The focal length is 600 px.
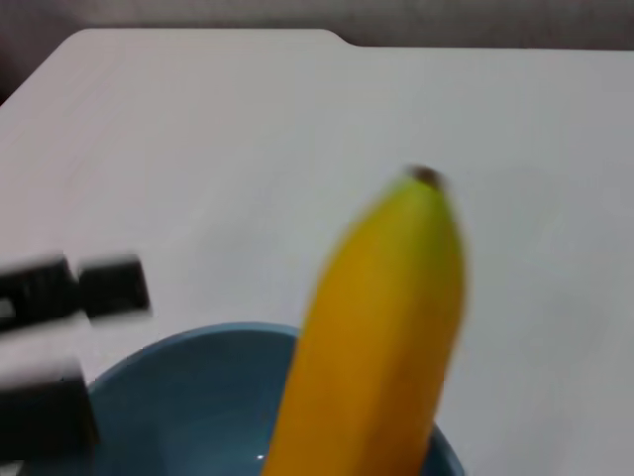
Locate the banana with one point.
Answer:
(381, 317)

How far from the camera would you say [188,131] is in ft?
1.726

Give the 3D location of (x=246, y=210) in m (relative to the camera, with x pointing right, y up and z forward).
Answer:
(-0.057, 0.021, 0.437)

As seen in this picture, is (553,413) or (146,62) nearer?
(553,413)

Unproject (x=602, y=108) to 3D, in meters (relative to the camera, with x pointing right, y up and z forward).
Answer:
(0.173, 0.081, 0.376)

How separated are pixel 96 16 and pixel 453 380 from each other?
2.064 feet

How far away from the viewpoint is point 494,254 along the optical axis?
1.114 ft

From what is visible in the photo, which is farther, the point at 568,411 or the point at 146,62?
the point at 146,62

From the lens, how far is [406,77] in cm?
46.3

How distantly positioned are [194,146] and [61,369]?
0.207 meters

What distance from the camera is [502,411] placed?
0.286 meters

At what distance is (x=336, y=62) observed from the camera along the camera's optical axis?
509mm

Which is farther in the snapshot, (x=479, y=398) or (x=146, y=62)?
(x=146, y=62)

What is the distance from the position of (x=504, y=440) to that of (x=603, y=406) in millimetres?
47

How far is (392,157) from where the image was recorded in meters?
0.417

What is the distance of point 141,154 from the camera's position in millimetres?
530

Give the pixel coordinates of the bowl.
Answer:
(178, 387)

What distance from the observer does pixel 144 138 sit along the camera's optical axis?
1.788 feet

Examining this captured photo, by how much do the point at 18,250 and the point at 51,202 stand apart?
2.02 inches
